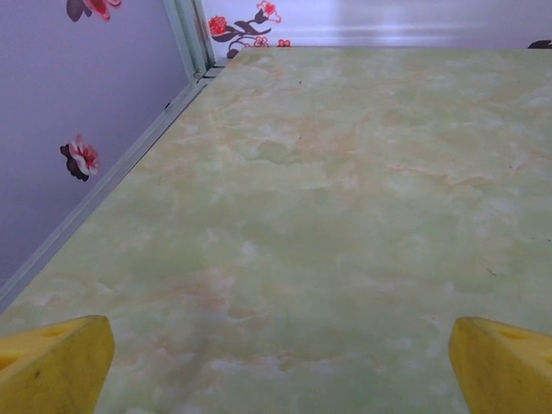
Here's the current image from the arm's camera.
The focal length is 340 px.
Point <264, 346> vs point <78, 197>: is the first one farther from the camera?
No.
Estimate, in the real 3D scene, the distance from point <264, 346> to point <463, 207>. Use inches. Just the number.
6.0
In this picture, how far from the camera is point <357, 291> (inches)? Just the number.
7.3
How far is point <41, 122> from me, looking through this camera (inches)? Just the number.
11.3
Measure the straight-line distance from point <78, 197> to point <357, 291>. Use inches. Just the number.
11.3
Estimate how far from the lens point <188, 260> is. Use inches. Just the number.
8.4
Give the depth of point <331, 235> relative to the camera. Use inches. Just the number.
8.4
